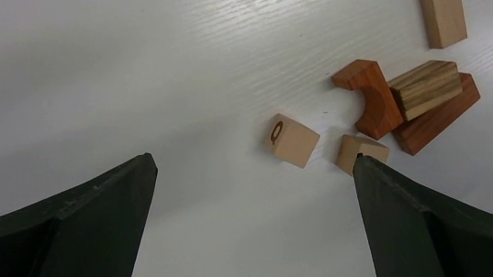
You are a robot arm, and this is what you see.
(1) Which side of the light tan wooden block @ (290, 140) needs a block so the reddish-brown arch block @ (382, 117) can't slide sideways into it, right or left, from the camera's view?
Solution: right
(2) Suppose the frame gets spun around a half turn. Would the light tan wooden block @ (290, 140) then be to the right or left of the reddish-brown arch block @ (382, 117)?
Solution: right
